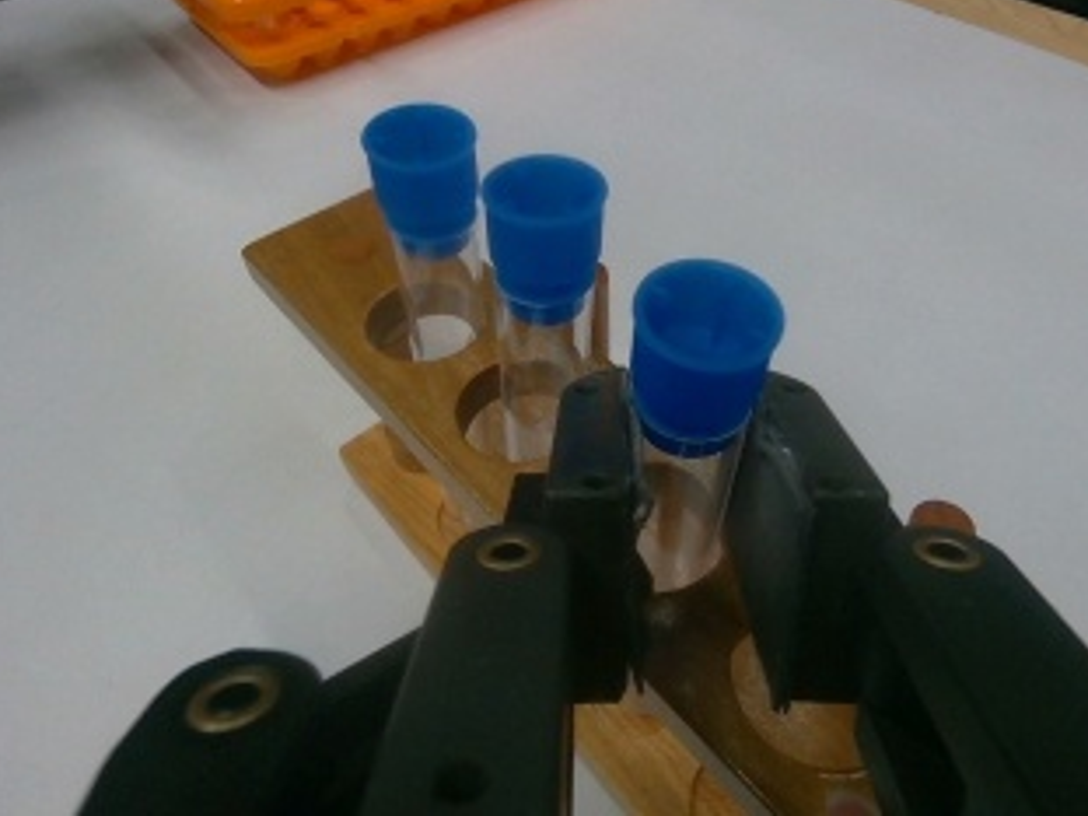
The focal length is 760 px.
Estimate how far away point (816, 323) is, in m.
0.26
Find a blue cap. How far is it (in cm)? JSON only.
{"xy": [544, 194], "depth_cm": 9.0}
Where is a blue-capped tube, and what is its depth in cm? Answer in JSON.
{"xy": [694, 372], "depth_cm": 6.9}
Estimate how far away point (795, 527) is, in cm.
7.5
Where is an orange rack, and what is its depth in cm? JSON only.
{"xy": [295, 22], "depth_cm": 36.9}
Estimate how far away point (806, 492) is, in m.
0.07
